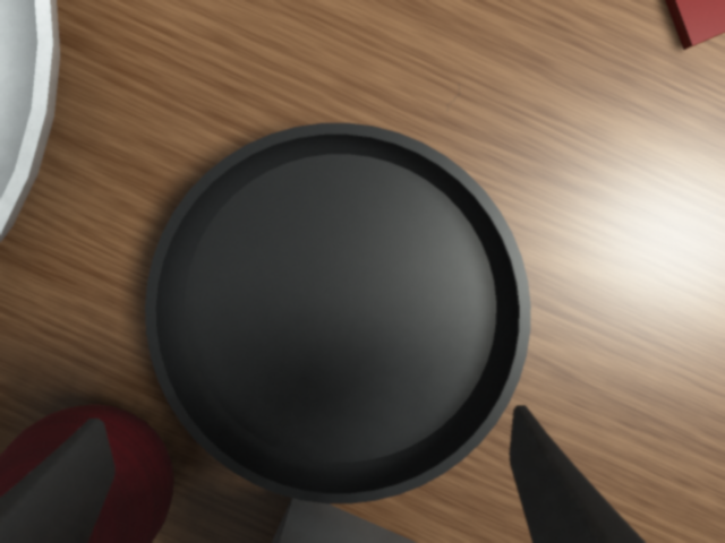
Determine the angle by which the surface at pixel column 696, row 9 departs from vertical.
approximately 90°
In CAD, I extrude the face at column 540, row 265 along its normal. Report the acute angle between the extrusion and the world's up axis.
approximately 0°
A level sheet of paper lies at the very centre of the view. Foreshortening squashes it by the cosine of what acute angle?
approximately 5°
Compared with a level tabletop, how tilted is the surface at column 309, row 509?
approximately 90°
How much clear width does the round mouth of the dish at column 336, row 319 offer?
approximately 3.6 in
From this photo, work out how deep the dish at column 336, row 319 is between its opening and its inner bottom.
approximately 0.4 in
